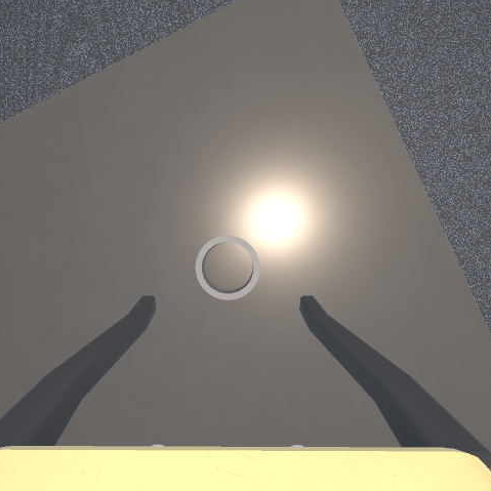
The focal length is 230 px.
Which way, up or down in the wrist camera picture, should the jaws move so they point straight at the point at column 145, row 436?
Down.
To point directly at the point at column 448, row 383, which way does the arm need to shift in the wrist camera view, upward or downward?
Down.
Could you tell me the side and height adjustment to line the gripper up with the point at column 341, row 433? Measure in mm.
174 mm to the right, 304 mm down.
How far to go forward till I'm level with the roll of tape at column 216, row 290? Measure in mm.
178 mm.
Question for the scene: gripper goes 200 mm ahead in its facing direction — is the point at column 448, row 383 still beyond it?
No.
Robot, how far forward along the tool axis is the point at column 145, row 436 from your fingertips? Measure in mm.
128 mm.
